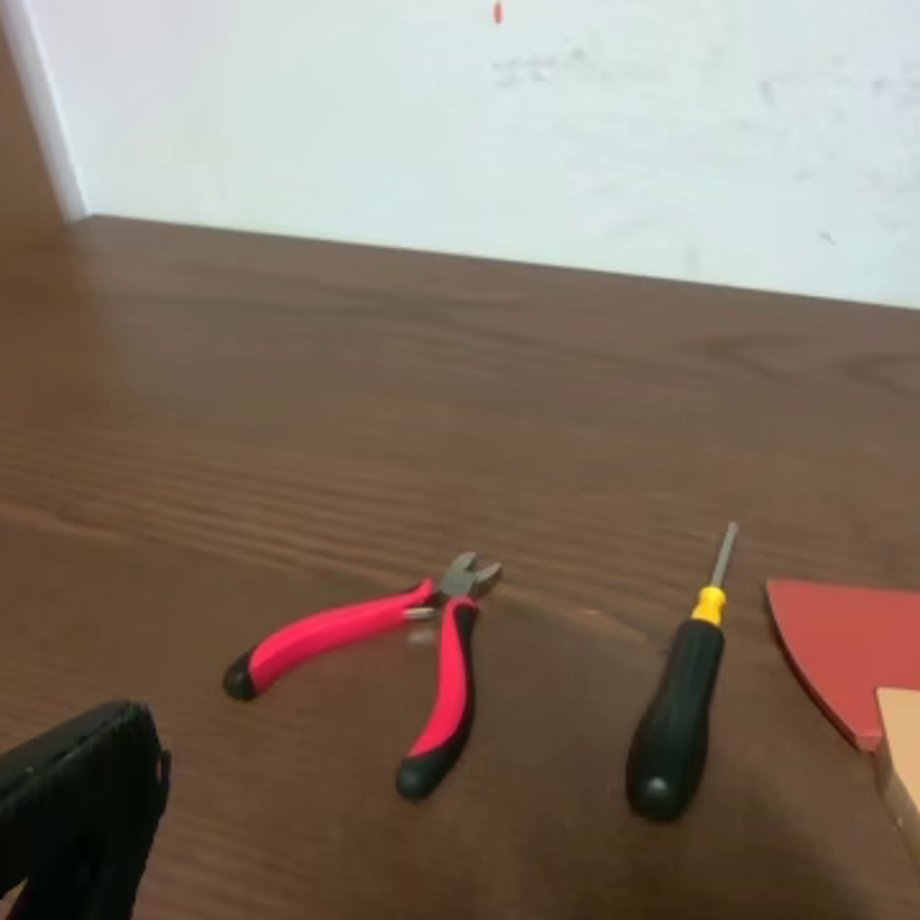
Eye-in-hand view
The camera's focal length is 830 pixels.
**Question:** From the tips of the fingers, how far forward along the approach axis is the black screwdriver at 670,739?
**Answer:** 5.0 in more.

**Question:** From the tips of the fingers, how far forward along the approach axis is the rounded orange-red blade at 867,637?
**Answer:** 6.9 in more.

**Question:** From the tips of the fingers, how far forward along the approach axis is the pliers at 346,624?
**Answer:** 7.1 in more.

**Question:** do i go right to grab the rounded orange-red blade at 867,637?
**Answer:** yes

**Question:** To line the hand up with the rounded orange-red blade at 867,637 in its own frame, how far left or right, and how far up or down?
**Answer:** The gripper should go 4.3 in right and 4.7 in down.

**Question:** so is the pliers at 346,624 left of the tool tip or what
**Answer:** yes

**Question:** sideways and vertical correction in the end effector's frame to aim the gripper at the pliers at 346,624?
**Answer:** The in-plane displacement from the gripper axis to the pliers at 346,624 amounts to 3.3 in left and 4.6 in down.

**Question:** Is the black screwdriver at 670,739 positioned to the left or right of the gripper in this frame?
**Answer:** Right, judging by the image.

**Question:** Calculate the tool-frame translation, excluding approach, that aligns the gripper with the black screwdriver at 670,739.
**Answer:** Aligning the claw with the black screwdriver at 670,739 in the end effector's frame takes 1.3 in right and 4.9 in down.

